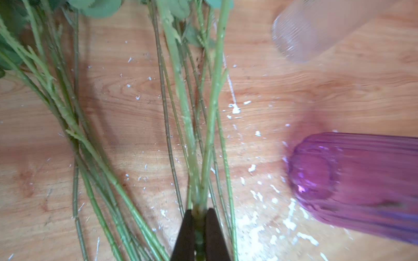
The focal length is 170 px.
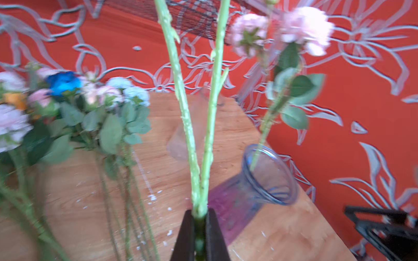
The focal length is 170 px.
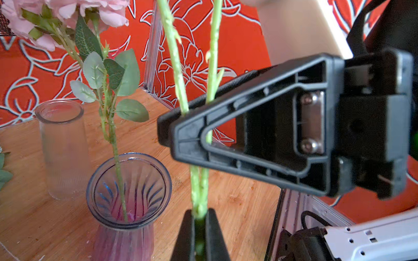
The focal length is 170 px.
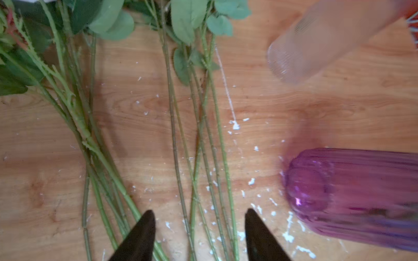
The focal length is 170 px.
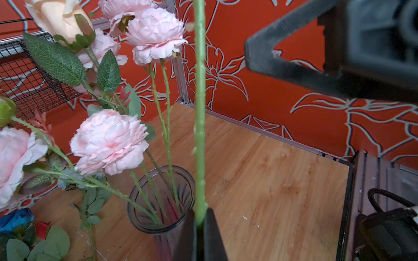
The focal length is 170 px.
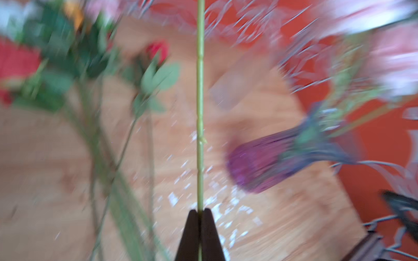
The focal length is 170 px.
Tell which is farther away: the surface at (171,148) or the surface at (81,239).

The surface at (171,148).

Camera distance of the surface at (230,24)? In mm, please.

About 638 mm.

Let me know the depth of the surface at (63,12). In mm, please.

About 292 mm.

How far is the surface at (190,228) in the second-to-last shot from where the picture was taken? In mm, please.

About 80 mm.

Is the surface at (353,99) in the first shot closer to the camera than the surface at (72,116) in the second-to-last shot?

Yes.

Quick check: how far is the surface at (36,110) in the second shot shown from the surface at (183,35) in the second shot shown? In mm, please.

About 441 mm.

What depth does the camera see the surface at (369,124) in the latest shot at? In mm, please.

About 649 mm.

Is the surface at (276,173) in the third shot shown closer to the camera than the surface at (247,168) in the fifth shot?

Yes.

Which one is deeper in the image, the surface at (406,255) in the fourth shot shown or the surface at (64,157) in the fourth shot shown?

The surface at (406,255) in the fourth shot shown.

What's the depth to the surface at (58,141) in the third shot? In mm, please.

About 290 mm.

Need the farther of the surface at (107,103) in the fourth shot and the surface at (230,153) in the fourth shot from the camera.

The surface at (230,153) in the fourth shot.

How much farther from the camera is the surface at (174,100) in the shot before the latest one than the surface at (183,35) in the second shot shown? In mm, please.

328 mm.

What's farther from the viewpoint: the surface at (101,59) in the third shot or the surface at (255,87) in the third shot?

The surface at (101,59) in the third shot.

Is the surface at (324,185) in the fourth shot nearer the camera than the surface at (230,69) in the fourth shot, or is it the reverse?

The surface at (324,185) in the fourth shot.

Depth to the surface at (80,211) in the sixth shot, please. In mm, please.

About 246 mm.

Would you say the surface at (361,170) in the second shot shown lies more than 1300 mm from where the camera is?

No.

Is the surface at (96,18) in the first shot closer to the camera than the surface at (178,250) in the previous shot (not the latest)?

No.

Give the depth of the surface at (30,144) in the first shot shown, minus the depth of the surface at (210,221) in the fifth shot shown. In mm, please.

88 mm.

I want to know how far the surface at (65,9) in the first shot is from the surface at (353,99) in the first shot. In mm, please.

About 435 mm.

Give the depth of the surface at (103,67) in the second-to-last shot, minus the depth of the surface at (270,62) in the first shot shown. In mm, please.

-72 mm.

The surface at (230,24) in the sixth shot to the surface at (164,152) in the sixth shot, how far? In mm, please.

About 529 mm.

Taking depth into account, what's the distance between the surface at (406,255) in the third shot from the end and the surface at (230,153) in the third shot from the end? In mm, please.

About 333 mm.

